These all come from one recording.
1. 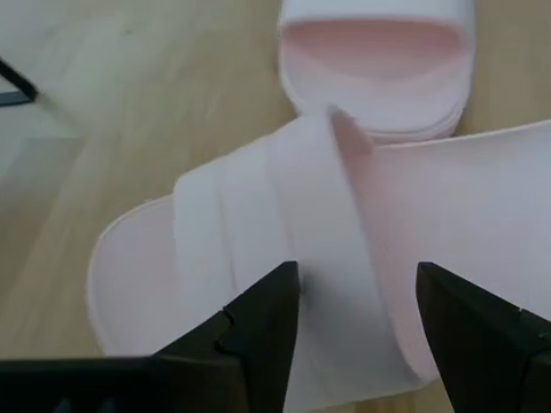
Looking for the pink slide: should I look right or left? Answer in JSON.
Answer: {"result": "right"}
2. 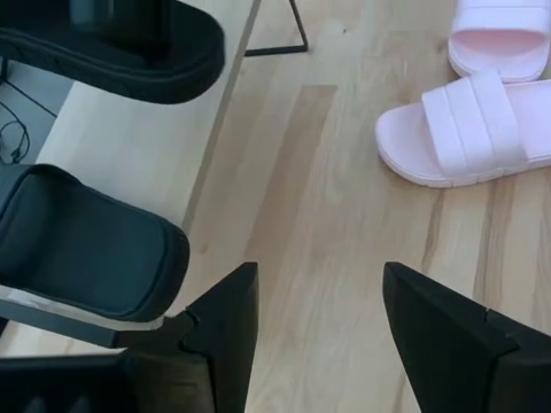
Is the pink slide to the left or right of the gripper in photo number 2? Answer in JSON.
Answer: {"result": "right"}
